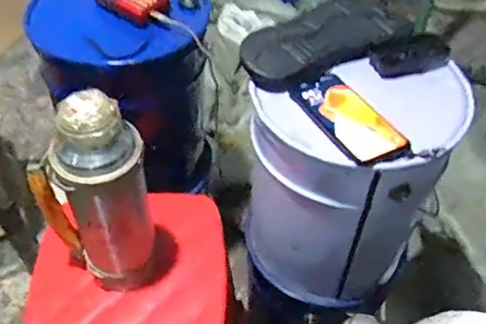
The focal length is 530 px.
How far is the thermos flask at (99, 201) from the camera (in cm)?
70.8
